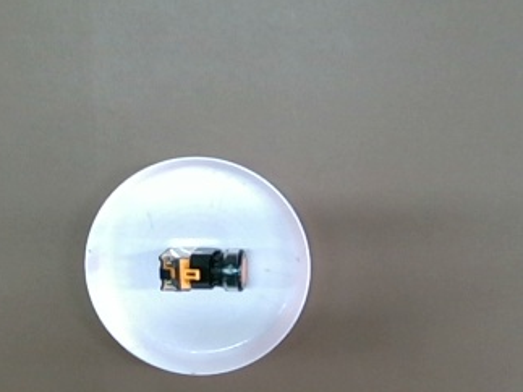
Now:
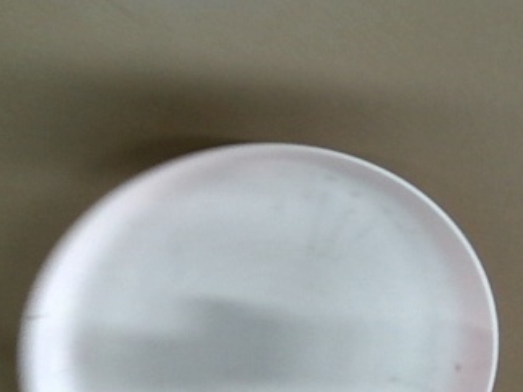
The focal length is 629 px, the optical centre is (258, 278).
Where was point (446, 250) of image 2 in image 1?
[274, 197]
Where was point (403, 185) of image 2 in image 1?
[245, 168]
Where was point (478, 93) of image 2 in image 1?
[277, 124]
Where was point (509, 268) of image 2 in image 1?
[314, 205]
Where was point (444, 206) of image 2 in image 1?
[273, 178]
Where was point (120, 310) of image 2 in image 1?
[128, 247]
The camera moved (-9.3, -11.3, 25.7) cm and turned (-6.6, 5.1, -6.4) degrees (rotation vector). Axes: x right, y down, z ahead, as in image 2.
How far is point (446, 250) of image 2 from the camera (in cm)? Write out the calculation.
Match in image 1: (274, 197)
Lens distortion: small
Corrected for the turn = (274, 197) rotated by (6.6, -5.1, 6.4) degrees = (231, 121)
Disparity in x = 231 − 446 = -215 px
Pixels from centre = 231 − 258 = -27 px
Depth = (focal length × move right − pixels from centre × move ahead) ÷ disparity = (629 × (-9.3) − (-27) × 25.7) ÷ (-215) = (-5849.7 − (-693.9)) ÷ (-215) = -5155.8 ÷ (-215) = 24.0 cm
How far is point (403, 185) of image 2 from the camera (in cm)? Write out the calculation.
Match in image 1: (245, 168)
Lens distortion: small
Corrected for the turn = (245, 168) rotated by (6.6, -5.1, 6.4) degrees = (205, 87)
Disparity in x = 205 − 403 = -198 px
Pixels from centre = 205 − 258 = -53 px
Depth = (focal length × move right − pixels from centre × move ahead) ÷ disparity = (629 × (-9.3) − (-53) × 25.7) ÷ (-198) = (-5849.7 − (-1362.1)) ÷ (-198) = -4487.6 ÷ (-198) = 22.7 cm
